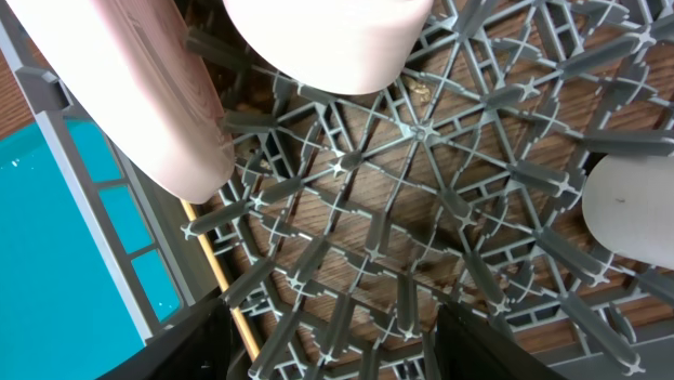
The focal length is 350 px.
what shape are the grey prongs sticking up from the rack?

they're long, narrow pegs with star-like ends.

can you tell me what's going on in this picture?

a gripper's dark fingers reach over a grey plastic rack with upright prongs, which holds a few smooth pale pieces on a wood-grain surface next to something bright blue.

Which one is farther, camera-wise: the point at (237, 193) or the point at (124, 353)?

The point at (124, 353).

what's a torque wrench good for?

it lets you tighten a bolt or nut to a specific torque so it isn't too loose or too tight.

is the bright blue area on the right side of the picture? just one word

no

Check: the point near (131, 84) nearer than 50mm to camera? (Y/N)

N

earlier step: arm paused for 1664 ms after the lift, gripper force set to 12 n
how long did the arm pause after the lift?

it paused for 1664 ms.

